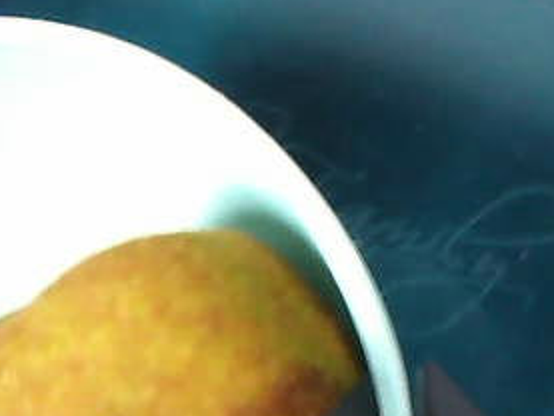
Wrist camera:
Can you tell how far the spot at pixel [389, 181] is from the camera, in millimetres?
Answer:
Approx. 205 millimetres
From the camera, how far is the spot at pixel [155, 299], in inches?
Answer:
Approx. 5.0 inches
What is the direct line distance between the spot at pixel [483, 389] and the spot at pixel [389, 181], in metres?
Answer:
Approx. 0.051 metres
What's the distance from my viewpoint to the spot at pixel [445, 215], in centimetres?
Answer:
Approx. 20.0 centimetres
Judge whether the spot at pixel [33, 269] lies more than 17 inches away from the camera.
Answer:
No
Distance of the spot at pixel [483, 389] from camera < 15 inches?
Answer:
Yes
